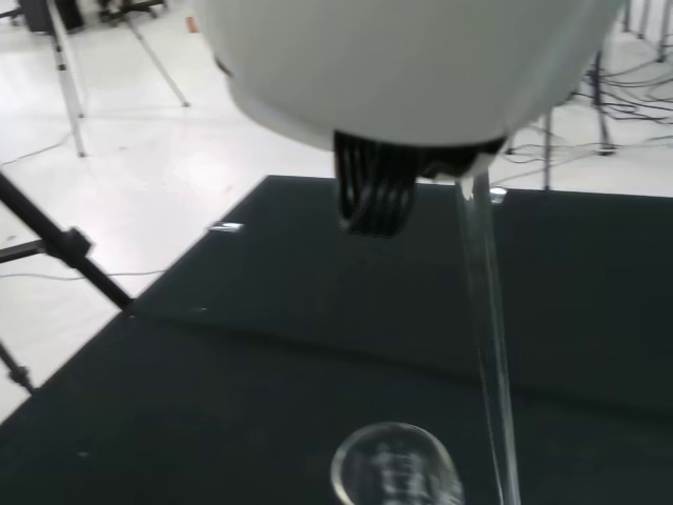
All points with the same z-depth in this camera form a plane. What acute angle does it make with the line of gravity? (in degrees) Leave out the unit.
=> 33
